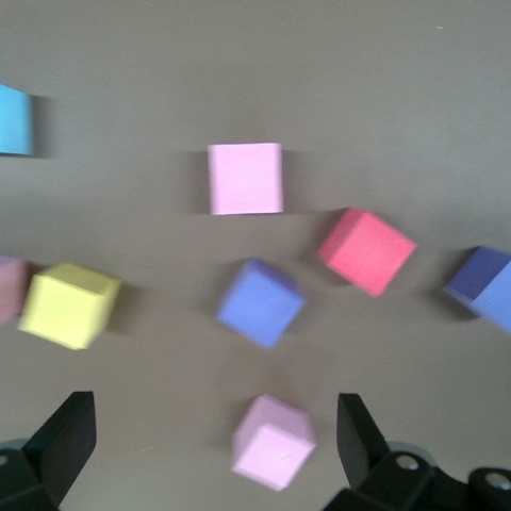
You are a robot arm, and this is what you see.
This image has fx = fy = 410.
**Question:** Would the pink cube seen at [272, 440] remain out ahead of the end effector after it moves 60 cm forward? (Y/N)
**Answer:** N.

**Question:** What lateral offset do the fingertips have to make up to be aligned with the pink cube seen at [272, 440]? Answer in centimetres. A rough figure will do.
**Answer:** Around 4 cm to the right.

